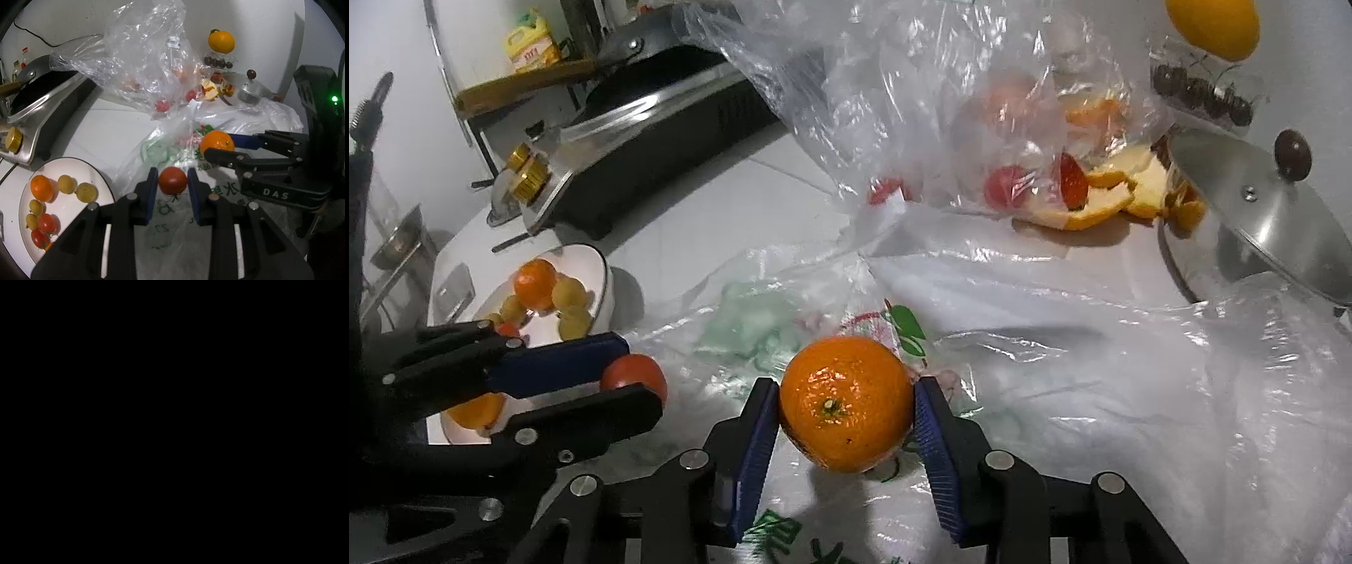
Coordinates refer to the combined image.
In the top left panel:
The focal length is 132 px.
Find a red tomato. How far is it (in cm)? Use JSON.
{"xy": [172, 182], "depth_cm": 11.1}
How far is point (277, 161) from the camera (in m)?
0.086
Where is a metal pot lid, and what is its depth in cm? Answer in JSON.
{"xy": [252, 90], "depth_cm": 27.2}
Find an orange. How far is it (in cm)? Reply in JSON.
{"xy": [221, 41], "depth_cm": 32.3}
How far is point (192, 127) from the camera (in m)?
0.196
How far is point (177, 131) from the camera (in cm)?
19.1
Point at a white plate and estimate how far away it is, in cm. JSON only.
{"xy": [71, 207], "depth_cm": 11.8}
